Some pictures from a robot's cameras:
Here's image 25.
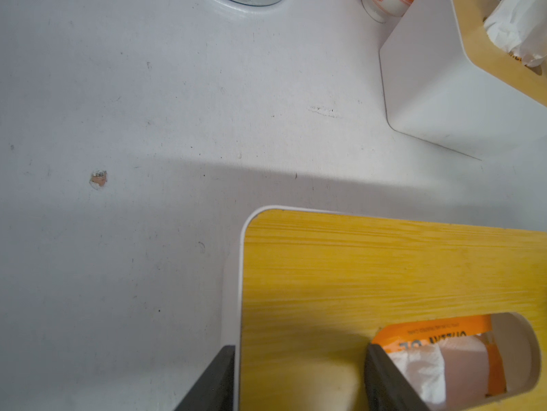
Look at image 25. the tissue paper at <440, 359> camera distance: 11.6 cm.
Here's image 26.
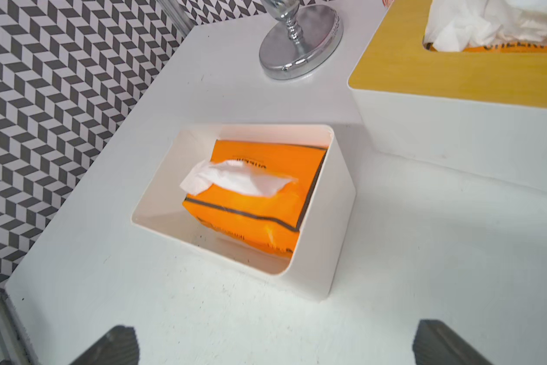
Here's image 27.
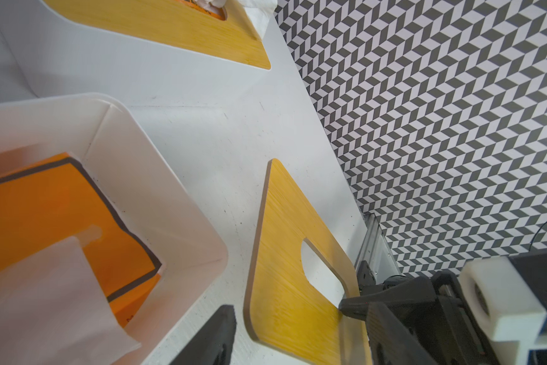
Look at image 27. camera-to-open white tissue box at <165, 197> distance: 16.1 cm.
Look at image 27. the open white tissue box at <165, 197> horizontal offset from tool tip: Left 9.6 cm.
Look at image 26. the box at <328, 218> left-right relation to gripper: Right.
